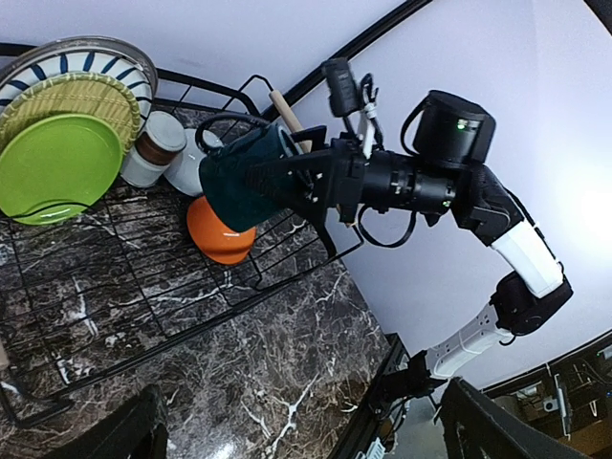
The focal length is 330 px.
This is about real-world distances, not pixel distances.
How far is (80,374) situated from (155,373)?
9.1cm

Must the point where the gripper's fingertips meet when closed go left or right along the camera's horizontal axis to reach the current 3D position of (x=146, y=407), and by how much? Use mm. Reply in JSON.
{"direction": "left", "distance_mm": 46}

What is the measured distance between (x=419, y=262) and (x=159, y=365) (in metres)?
0.680

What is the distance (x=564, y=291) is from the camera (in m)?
0.339

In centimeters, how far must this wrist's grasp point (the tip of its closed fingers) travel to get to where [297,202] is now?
20.4

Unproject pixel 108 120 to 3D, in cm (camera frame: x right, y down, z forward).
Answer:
(-20.8, -12.0, 30.6)

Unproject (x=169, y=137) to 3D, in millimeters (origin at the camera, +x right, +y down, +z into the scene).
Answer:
(-162, -118, 383)

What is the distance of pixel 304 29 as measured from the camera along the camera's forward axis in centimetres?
63.6

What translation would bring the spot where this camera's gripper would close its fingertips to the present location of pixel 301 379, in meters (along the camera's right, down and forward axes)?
(0.004, 0.192, 0.414)

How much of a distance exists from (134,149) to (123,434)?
0.379 m

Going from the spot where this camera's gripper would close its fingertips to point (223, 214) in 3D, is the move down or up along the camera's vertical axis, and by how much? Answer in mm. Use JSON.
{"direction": "up", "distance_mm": 69}

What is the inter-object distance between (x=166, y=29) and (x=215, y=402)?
56.5cm

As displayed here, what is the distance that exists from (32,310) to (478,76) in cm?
94.0

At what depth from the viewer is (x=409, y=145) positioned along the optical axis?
30.24 inches

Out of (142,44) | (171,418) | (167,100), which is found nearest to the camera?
(171,418)

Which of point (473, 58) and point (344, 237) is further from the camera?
point (344, 237)

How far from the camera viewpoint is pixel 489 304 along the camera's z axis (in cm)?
47.0

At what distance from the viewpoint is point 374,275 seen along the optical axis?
2.906 ft

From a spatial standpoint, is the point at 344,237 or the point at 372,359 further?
the point at 344,237

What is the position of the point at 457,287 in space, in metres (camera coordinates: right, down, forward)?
(0.414, 0.148, 0.775)

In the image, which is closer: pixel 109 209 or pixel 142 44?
pixel 109 209

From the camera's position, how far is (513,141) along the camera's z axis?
2.137 ft

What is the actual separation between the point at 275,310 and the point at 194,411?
23.9cm

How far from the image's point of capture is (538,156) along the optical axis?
624mm

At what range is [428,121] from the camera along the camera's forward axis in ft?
0.894

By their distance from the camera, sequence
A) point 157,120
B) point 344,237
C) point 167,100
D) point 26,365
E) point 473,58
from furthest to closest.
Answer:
point 344,237 → point 473,58 → point 167,100 → point 157,120 → point 26,365

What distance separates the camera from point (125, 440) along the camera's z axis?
0.065 meters
